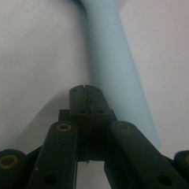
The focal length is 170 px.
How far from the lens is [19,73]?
4.44 inches

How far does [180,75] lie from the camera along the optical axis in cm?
13.8

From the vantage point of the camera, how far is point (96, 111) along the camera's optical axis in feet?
0.26

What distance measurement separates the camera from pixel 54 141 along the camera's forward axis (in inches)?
2.42

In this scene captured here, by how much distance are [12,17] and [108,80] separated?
0.286ft

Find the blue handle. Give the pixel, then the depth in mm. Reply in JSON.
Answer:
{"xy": [113, 59], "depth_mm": 99}

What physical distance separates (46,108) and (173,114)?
9.0 cm

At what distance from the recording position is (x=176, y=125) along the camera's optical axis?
0.13 metres

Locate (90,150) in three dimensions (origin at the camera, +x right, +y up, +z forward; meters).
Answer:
(-0.002, -0.026, 0.080)

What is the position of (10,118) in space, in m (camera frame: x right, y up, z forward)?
(-0.056, -0.016, 0.106)

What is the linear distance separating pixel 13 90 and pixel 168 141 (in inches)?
4.42

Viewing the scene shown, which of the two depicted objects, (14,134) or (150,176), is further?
(14,134)

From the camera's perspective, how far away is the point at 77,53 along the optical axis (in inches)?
4.90

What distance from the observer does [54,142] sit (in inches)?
2.40

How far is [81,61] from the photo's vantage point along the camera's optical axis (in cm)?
12.4

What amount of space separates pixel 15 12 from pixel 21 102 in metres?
0.07

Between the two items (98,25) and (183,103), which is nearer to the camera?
(98,25)

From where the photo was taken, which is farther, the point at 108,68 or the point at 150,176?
the point at 108,68
